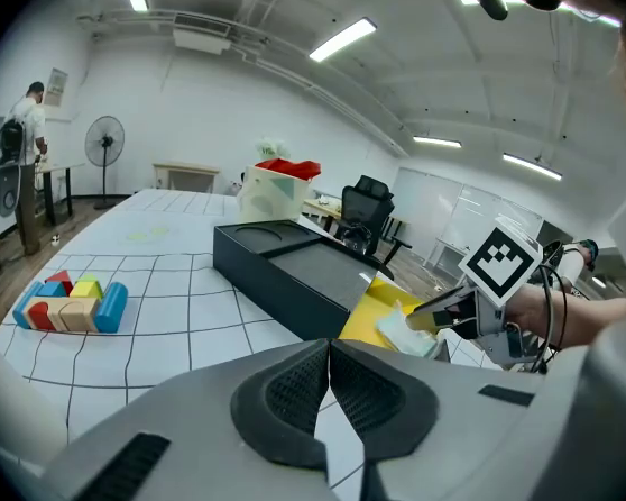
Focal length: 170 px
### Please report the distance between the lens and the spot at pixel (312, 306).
approx. 0.6 feet

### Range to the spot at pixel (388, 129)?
approx. 12.6 feet

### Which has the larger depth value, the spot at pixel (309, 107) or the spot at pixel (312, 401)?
the spot at pixel (309, 107)

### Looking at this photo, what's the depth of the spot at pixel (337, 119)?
approx. 11.4 feet

